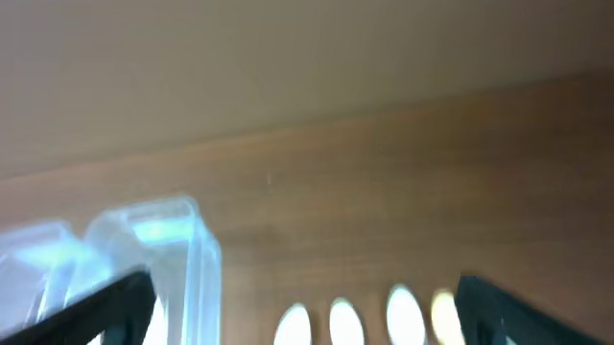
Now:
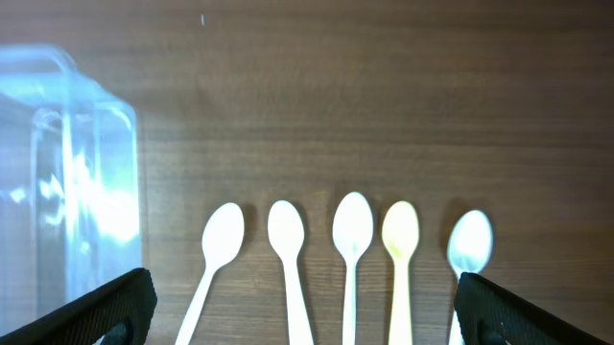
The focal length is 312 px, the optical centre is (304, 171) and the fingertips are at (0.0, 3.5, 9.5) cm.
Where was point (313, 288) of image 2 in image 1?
out of view
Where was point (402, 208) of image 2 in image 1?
[444, 301]
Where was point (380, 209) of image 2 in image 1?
[425, 304]
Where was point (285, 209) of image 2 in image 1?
[344, 312]
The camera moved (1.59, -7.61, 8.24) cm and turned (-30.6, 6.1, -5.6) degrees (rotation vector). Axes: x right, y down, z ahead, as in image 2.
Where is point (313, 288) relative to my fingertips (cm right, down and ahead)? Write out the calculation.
Match in image 1: out of view, so can't triangulate
Depth ≈ 29.8 cm
Right of the camera = (x - centre x) × depth / focal length = (313 - 304) × 29.8 / 312 = 0.9 cm
Down from the camera = (y - centre y) × depth / focal length = (288 - 171) × 29.8 / 312 = 11.2 cm
Offset = (right, down, depth) - fingertips = (0.9, 11.2, 29.8) - (0.0, 3.5, 9.5) = (0.9, 7.7, 20.3) cm
If I closed now, would that point be between the fingertips? no
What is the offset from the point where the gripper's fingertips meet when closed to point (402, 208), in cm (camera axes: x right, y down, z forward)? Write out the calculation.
Match in image 1: (444, 301)
Lens distortion: small
Corrected for the turn = (444, 301) rotated by (30.6, -6.1, 5.6) degrees = (393, 136)
Parallax in y = 136 - 208 = -72 px
Pixels from centre = 136 - 171 = -35 px
Depth = (focal length × move down - pixels from centre × move ahead) / parallax = (312 × (-7.61) - (-35) × 8.24) / (-72) = (-2374.32 - (-288.4)) / (-72) = -2085.92 / (-72) = 29.0 cm
Right of the camera = (x - centre x) × depth / focal length = (402 - 304) × 29.0 / 312 = 9.1 cm
Down from the camera = (y - centre y) × depth / focal length = (208 - 171) × 29.0 / 312 = 3.4 cm
Offset = (right, down, depth) - fingertips = (9.1, 3.4, 29.0) - (0.0, 3.5, 9.5) = (9.1, -0.1, 19.5) cm
If I closed now, would that point be between the fingertips? no
